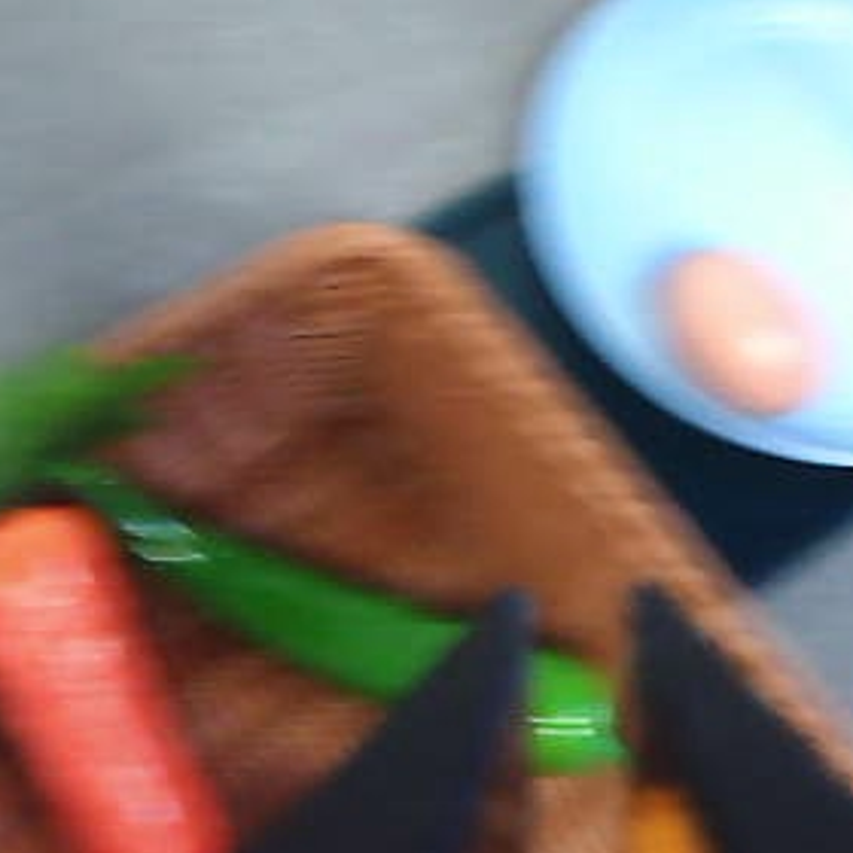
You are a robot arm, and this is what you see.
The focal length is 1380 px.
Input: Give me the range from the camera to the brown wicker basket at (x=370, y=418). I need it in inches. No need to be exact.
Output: ~17 in
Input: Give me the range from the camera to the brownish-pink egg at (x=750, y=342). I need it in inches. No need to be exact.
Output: ~17 in
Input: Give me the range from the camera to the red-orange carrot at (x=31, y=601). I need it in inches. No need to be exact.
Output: ~14 in
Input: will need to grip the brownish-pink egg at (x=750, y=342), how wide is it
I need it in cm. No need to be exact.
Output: ~4 cm
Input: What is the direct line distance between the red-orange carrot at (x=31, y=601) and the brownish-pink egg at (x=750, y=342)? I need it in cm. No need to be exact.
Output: ~22 cm
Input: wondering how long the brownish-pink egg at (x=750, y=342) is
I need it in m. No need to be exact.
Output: ~0.06 m
